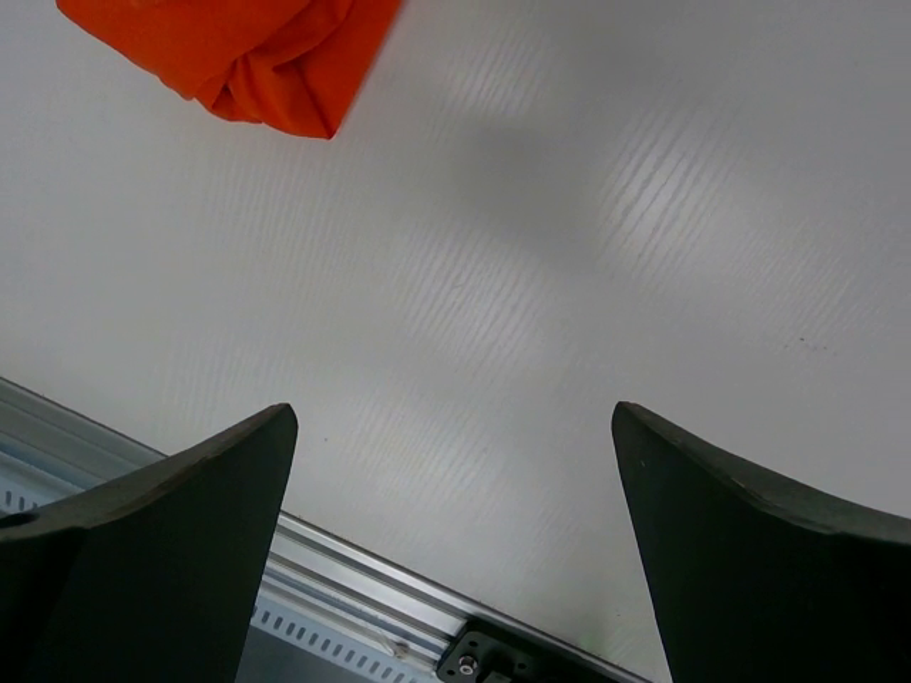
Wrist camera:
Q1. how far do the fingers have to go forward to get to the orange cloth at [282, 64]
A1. 16.7 cm.

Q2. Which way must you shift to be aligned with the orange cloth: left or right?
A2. Left.

